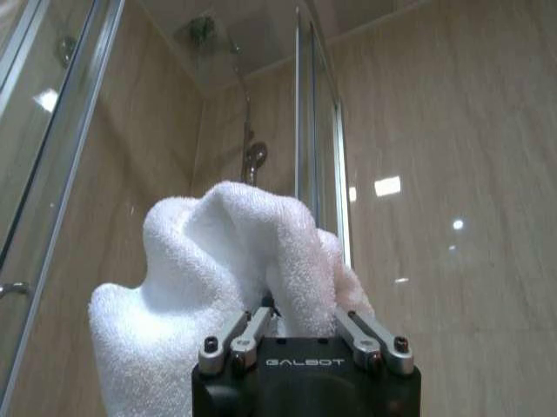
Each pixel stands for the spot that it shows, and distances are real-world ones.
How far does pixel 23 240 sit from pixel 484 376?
91.2 cm

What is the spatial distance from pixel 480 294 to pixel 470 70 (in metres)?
0.529

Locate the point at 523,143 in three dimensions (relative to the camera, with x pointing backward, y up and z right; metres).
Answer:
(-0.757, 0.141, 0.650)

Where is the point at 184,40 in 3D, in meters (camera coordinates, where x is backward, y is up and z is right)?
(-1.135, 0.524, -0.388)

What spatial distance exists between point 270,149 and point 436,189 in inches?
22.77

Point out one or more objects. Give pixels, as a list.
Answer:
- towel (218, 261)

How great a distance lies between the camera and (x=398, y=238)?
0.814 m

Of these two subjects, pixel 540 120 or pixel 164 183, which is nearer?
pixel 540 120

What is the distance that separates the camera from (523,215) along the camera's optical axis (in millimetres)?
708

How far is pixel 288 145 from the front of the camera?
1067 millimetres

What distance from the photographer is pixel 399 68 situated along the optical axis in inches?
38.77

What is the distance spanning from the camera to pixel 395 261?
79.7cm

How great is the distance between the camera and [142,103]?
102.0 cm

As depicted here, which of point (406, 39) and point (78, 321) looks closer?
point (78, 321)

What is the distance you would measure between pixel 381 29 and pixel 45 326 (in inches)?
49.86

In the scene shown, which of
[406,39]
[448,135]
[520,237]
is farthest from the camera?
[406,39]

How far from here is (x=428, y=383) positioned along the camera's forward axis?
2.223 ft

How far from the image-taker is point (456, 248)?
0.746 meters
